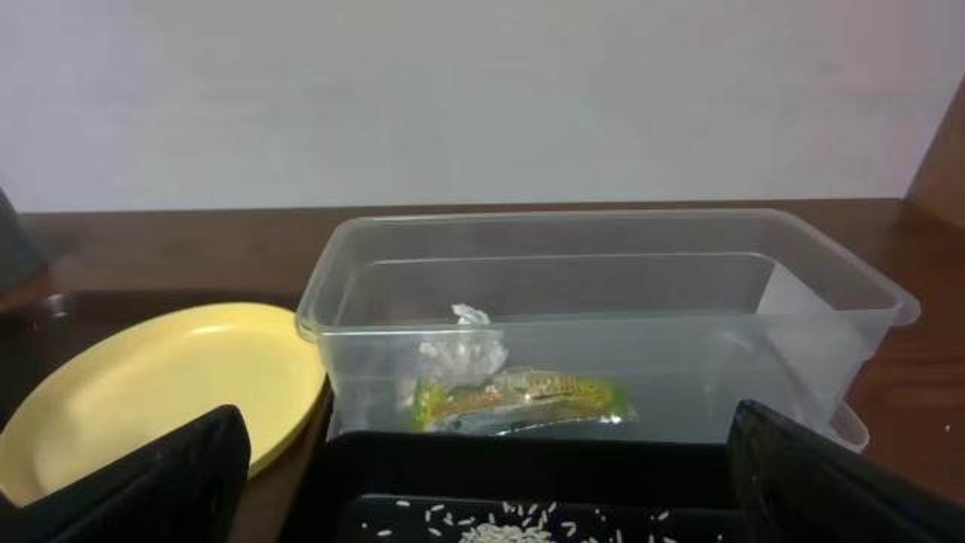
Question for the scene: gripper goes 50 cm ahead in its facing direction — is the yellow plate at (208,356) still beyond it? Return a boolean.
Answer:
false
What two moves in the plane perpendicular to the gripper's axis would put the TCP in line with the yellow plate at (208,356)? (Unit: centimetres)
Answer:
left by 20.5, then down by 14.1
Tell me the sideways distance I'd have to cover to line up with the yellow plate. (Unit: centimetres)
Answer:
left by 20.5
